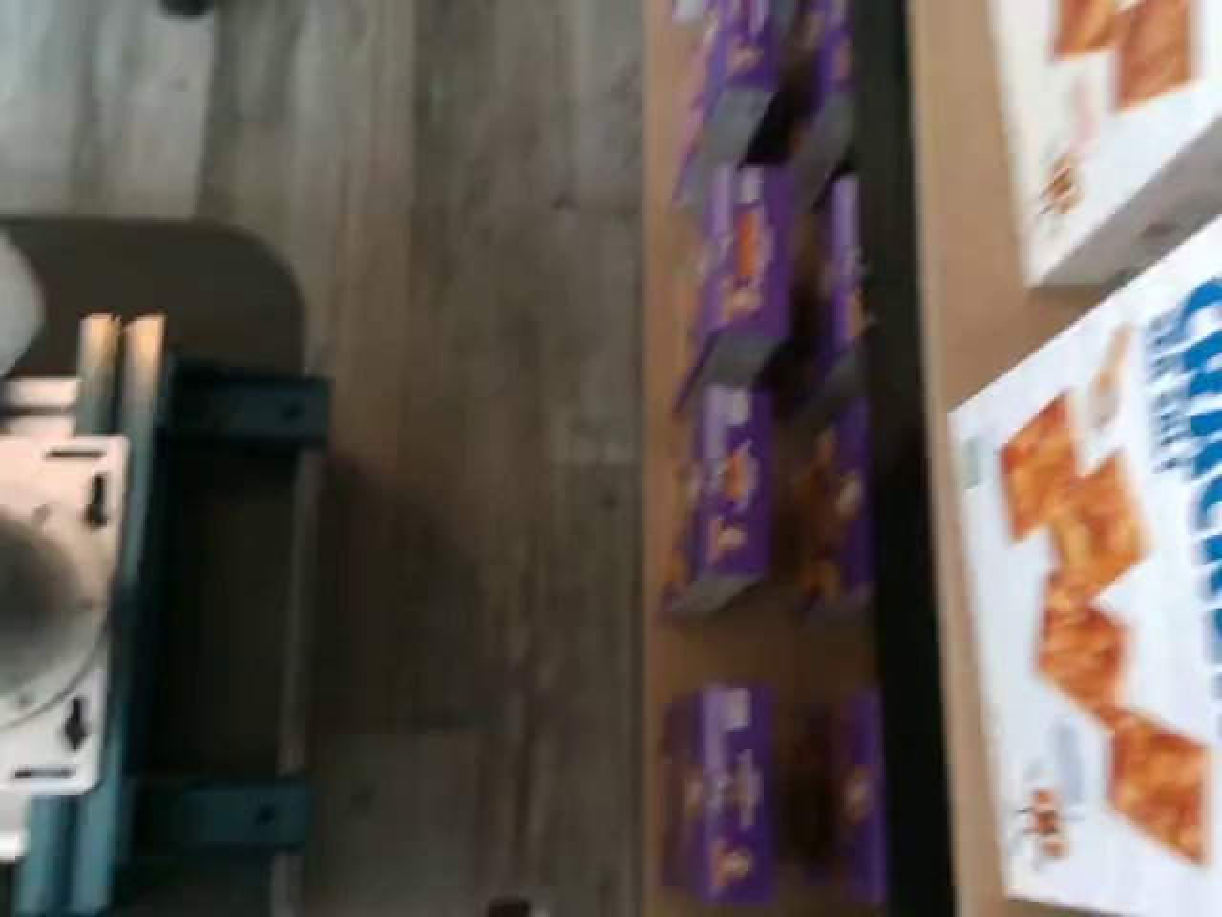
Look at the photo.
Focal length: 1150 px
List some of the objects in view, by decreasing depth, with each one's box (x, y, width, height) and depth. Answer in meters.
purple box: [676, 0, 122, 210], 0.911 m
purple box: [800, 399, 74, 218], 0.887 m
purple box: [813, 176, 52, 206], 0.880 m
purple box: [678, 166, 116, 237], 0.869 m
purple box: [798, 690, 90, 214], 0.849 m
purple box: [663, 386, 110, 227], 0.806 m
purple box: [661, 684, 116, 220], 0.753 m

